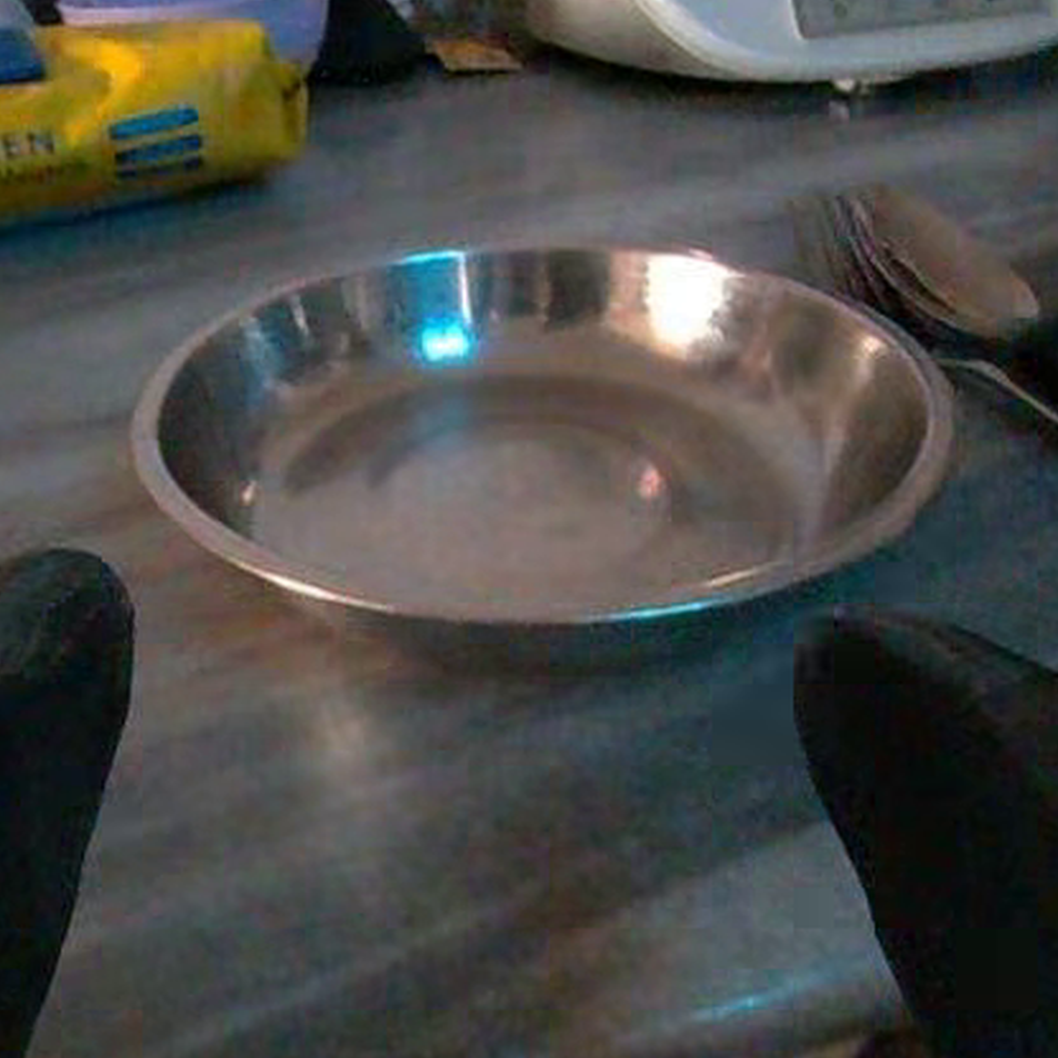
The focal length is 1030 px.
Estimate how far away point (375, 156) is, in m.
0.452
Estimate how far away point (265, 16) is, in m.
0.471
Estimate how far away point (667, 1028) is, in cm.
13.1
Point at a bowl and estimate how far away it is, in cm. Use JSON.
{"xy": [553, 453], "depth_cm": 23.3}
